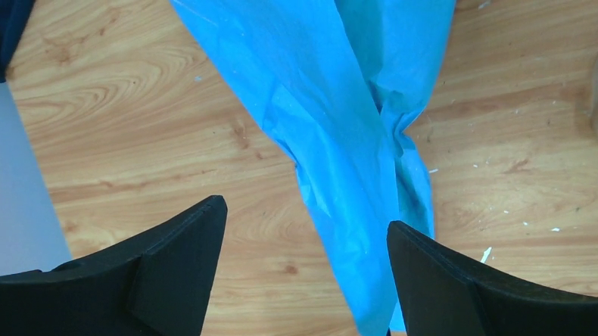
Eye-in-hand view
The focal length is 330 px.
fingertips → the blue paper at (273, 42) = 153 mm
